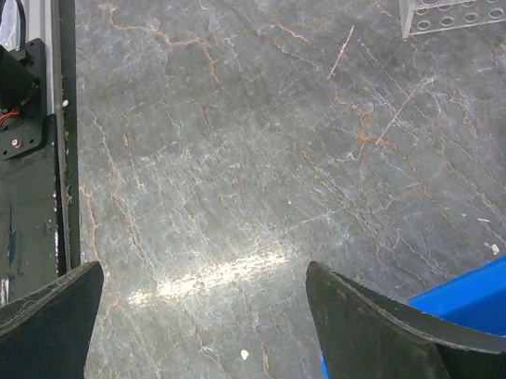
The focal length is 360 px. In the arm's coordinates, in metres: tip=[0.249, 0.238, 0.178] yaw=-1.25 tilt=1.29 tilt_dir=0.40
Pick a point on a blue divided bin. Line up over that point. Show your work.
Blue divided bin: at (470, 300)
Going straight down, the gripper lands at: (261, 326)
Error right in the picture: about 0.122 m
Error up in the picture: about -0.005 m, ignoring height (the point only appears above the landing spot because of the viewpoint)
Picture right, in the arm's axes = (cos(yaw), sin(yaw)) = (cos(-1.25), sin(-1.25)) = (0.315, -0.949)
Picture up, in the arm's axes = (-sin(yaw), cos(yaw)) = (0.949, 0.315)
Move = error right * picture right + error up * picture up = 0.122 * (0.315, -0.949) + (-0.005) * (0.949, 0.315) = (0.034, -0.117) m
Goal = tip + move = (0.249, 0.238) + (0.034, -0.117) = (0.283, 0.121) m
Length of the move = sqrt(0.034^2 + (-0.117)^2) = 0.122 m
Lined up to begin with (within 0.02 m)? 0.122 >= 0.02, so no
